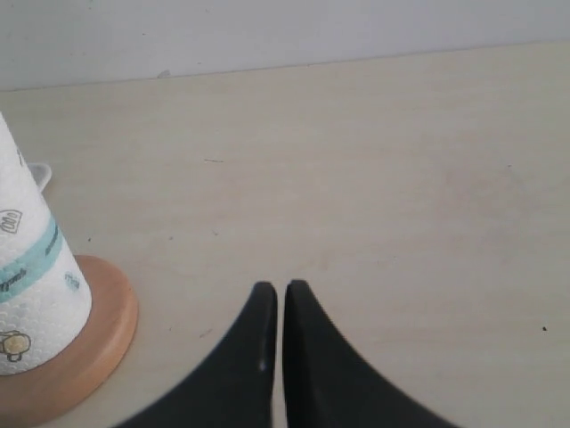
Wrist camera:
[INFO] sensor-to-point at (69, 114) distance: 61 centimetres
[INFO] the white paper towel roll @ (28, 259) distance from the point at (89, 125): 37 centimetres
[INFO] the wooden holder @ (98, 335) camera depth: 29 centimetres
[INFO] nearer to lens (the white paper towel roll @ (28, 259) / the point at (536, 313)): the white paper towel roll @ (28, 259)
[INFO] extra camera distance the point at (89, 125) compared to the point at (304, 225): 20 centimetres
[INFO] range the wooden holder @ (98, 335) to the point at (47, 226): 8 centimetres
[INFO] the point at (468, 43) distance from viewpoint: 64 centimetres
[INFO] the point at (484, 381) range from camera: 26 centimetres
